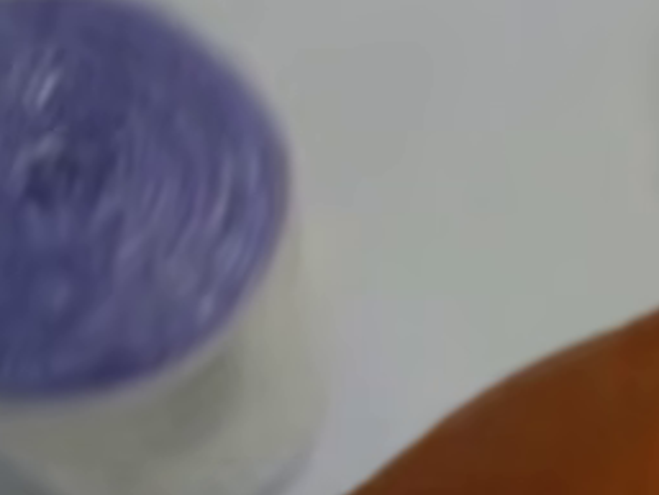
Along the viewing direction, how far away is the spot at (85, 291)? approximately 207 millimeters
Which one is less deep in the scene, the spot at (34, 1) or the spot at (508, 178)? the spot at (34, 1)
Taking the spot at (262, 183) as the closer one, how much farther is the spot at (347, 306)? approximately 107 millimeters
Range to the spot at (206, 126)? approximately 212 millimeters
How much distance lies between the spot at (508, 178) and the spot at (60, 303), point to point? approximately 144 millimeters
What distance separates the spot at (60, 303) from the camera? approximately 207 millimeters
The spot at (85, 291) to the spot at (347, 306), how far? approximately 121 millimeters
